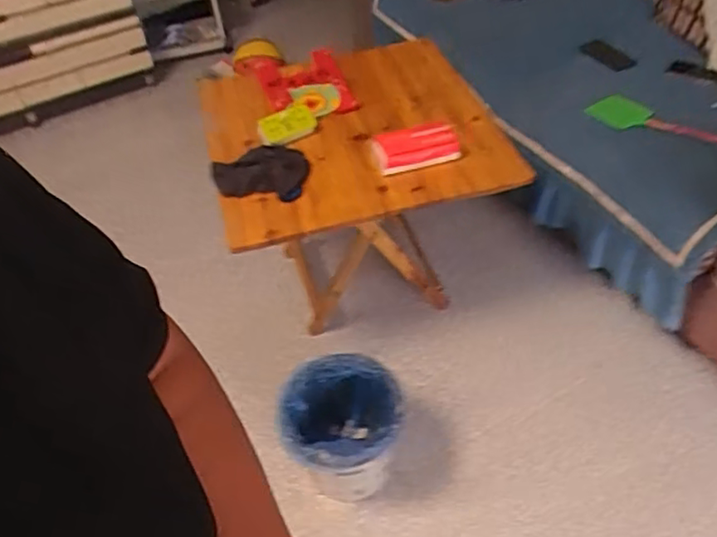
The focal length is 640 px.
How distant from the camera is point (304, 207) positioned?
135.8 cm

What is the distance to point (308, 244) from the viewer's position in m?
1.937

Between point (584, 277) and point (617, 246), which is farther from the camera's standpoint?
point (584, 277)

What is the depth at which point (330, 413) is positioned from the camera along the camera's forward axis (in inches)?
58.45

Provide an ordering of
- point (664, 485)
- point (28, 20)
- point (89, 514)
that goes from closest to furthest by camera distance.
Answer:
point (89, 514)
point (664, 485)
point (28, 20)

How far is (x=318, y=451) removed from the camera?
1245 millimetres

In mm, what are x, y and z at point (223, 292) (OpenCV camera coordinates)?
(-413, 72, 1958)

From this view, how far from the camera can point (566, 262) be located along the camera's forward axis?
1773 millimetres

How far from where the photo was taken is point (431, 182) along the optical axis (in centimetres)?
142.4

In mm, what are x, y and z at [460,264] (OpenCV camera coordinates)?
(317, -12, 1991)

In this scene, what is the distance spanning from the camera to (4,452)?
0.383 m

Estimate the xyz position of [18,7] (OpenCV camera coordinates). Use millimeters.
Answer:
(-1109, -855, 2087)

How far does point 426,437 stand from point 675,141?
3.003 feet

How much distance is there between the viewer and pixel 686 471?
1.440 m

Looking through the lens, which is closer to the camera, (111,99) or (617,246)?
(617,246)

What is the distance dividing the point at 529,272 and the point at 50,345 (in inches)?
64.37

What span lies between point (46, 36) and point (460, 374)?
1.819m

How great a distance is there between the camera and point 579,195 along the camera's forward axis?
163.2 cm

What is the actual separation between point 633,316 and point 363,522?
868 mm

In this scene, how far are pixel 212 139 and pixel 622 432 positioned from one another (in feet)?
3.908

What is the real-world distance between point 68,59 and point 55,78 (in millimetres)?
109

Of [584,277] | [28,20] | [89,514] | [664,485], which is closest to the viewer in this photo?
[89,514]

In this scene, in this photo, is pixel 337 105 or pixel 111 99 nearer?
pixel 337 105
